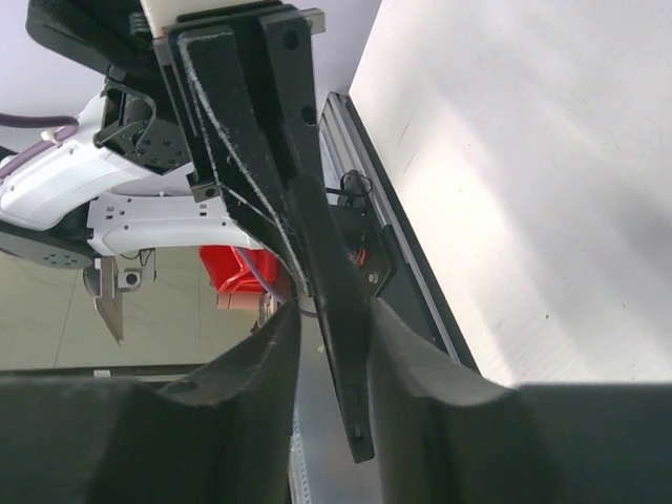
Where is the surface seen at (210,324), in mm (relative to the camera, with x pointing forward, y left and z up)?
(2871, 890, -474)

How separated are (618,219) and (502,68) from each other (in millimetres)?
172

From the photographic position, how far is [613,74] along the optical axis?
255 mm

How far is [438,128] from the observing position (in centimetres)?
42.9

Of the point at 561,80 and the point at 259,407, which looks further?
the point at 561,80

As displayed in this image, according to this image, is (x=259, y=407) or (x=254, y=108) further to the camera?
(x=254, y=108)

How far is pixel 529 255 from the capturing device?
0.308 meters

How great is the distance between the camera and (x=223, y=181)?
215mm

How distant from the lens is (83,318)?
8.468ft

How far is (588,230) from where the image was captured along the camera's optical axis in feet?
0.870

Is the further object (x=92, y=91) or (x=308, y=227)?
(x=92, y=91)

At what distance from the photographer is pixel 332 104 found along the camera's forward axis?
730 millimetres

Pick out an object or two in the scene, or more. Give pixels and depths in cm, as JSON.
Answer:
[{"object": "red box", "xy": [247, 289], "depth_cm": 97.9}]

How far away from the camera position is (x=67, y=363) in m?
2.412

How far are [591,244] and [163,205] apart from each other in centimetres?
42.1

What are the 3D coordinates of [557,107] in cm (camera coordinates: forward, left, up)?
(29.2, -15.8, 10.8)

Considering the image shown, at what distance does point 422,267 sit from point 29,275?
2.992m

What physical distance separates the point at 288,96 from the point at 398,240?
325mm
